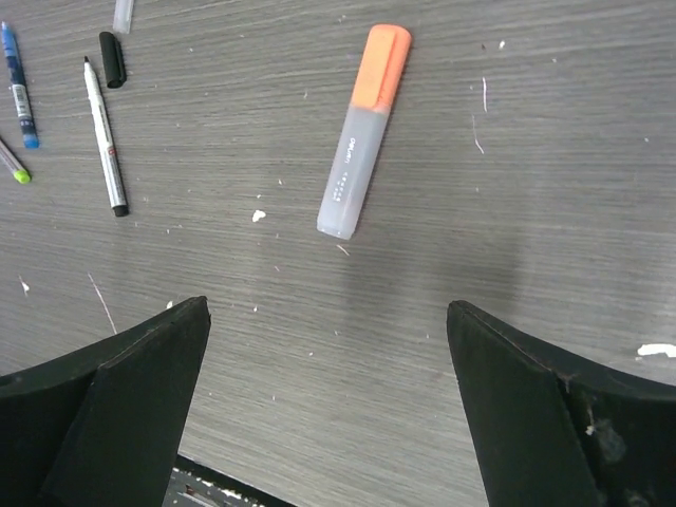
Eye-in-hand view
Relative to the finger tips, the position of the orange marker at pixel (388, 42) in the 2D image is higher.
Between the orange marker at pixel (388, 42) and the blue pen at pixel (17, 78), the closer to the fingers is the orange marker.
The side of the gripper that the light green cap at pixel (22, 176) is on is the left.
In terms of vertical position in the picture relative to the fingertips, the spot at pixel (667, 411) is further down.
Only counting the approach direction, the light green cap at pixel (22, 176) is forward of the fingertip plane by 21.5 cm.
